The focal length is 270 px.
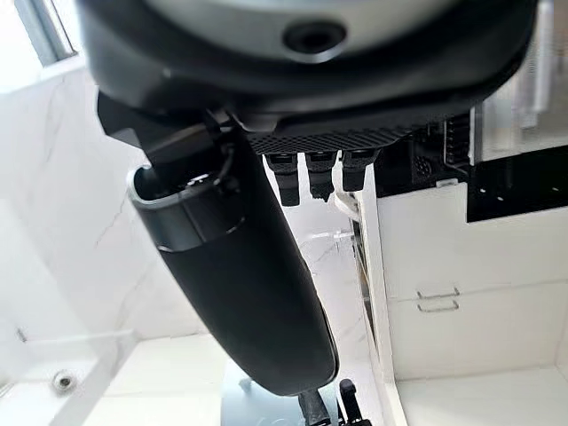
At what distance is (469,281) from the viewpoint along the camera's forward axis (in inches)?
38.37

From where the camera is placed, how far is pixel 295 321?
0.089 metres

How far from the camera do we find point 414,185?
0.855m

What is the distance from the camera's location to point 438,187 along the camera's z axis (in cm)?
85.3

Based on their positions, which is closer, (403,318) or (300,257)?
(300,257)

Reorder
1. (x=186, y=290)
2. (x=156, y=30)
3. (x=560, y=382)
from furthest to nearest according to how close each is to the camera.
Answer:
1. (x=560, y=382)
2. (x=186, y=290)
3. (x=156, y=30)

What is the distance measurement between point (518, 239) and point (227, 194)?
45.66 inches

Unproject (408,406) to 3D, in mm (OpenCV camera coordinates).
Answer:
(463, 684, 988)

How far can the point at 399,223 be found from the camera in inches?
35.66

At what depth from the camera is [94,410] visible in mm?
1170

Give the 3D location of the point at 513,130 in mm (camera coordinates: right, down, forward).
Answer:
(443, -177, 514)

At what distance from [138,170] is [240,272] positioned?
39 mm

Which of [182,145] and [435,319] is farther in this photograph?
[435,319]

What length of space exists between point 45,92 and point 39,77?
5.6 cm

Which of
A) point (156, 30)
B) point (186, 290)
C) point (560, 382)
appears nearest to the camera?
point (156, 30)

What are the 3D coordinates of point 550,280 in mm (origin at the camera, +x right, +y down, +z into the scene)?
(963, 213, 954)

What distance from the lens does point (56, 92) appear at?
1.075 m

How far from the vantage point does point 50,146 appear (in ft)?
3.780

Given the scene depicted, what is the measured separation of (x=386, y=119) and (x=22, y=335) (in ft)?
7.068

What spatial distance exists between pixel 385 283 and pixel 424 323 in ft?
0.831

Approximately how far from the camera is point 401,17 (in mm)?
47

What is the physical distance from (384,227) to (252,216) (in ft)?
2.987

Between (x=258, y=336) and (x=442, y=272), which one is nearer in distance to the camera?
(x=258, y=336)
